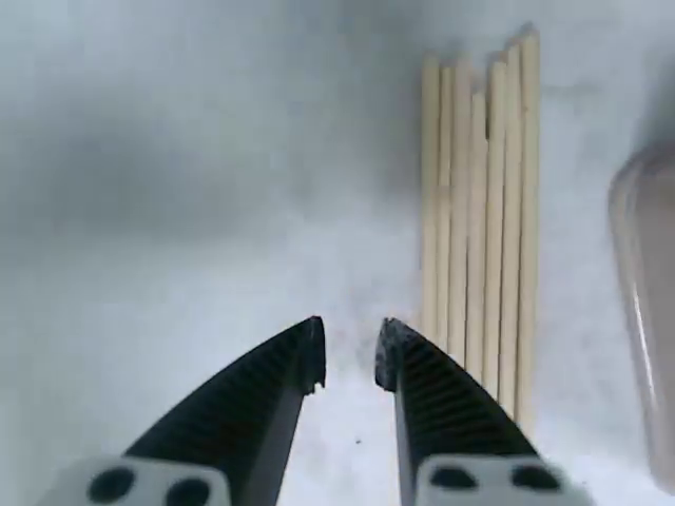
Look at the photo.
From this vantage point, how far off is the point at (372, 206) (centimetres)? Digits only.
16.1
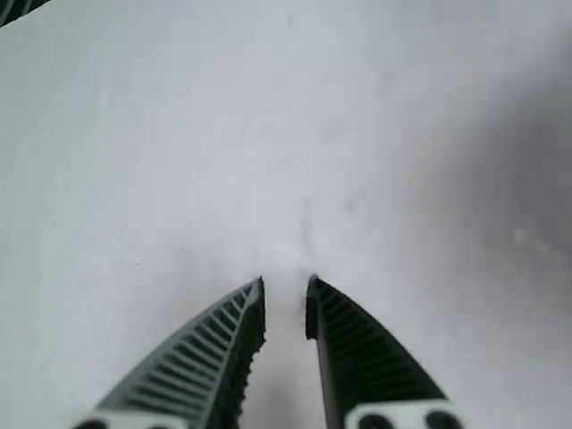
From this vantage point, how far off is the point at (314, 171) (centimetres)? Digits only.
18.7
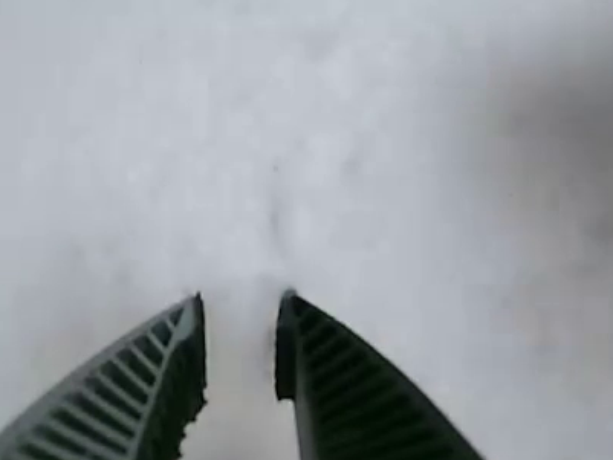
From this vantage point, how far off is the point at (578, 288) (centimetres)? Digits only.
14.7
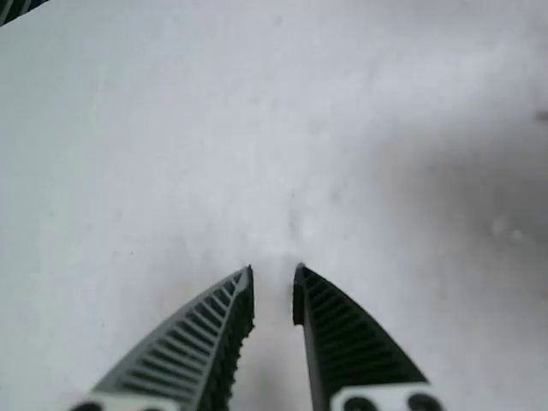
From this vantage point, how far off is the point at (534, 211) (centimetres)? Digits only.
13.6
